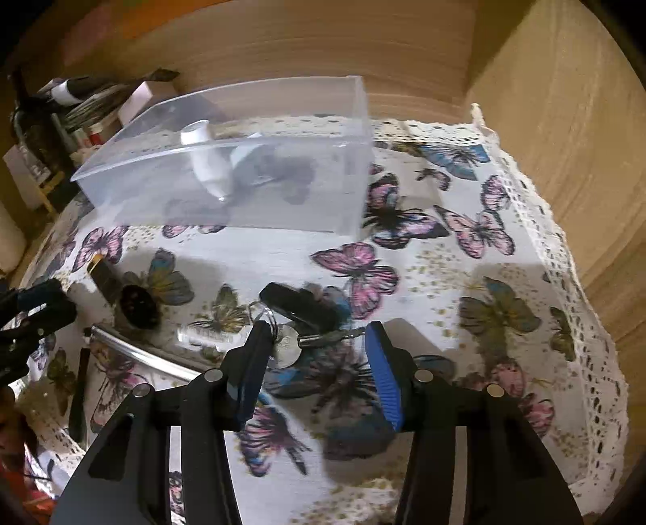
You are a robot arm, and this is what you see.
Prompt: How much distance separates the camera from the spot at pixel x=163, y=274? Tell me briefly.
Response: 6.1 inches, roughly.

Prompt: I want to know how far the spot at pixel x=528, y=249 is from the camera. Tell me briefly.
Response: The camera is 6.1 inches from the spot at pixel x=528, y=249.

Prompt: Which of the two, the spot at pixel x=302, y=471 or the spot at pixel x=175, y=339, is further from the camera? Tell me briefly.
Response: Farther: the spot at pixel x=175, y=339

Prompt: Which has more distance from the camera: the spot at pixel x=234, y=306 or the spot at pixel x=378, y=161? Tell me briefly.
Response: The spot at pixel x=378, y=161 lies farther out.

Prompt: Does the spot at pixel x=357, y=227 lie beyond 2.9 inches of the camera? Write 1 for yes and 0 for no.
Response: 1

Prompt: If I drew a straight line from the spot at pixel x=378, y=161 to the spot at pixel x=302, y=471, how long would it be? Tell me briefly.
Response: Best guess: 9.8 inches.

